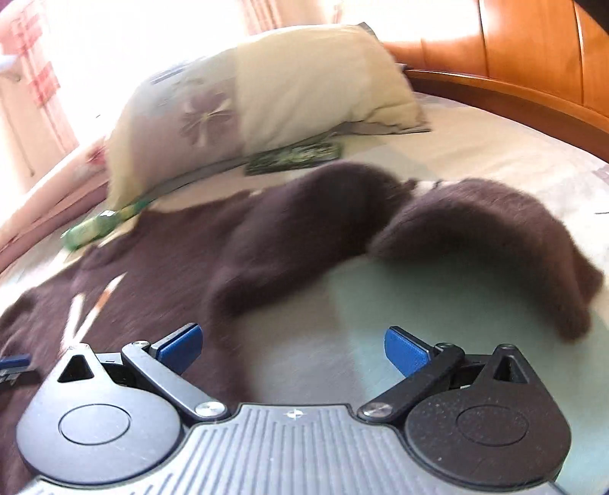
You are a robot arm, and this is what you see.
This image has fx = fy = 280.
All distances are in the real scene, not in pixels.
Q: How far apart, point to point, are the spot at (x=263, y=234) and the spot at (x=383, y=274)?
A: 0.097 m
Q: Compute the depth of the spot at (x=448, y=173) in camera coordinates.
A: 0.300 m
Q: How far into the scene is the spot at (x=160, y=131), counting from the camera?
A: 0.442 m
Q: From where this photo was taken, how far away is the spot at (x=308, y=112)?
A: 0.425 m
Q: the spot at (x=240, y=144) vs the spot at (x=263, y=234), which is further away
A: the spot at (x=240, y=144)
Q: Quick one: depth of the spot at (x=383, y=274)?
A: 0.212 m
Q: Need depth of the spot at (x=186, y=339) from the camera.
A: 0.108 m
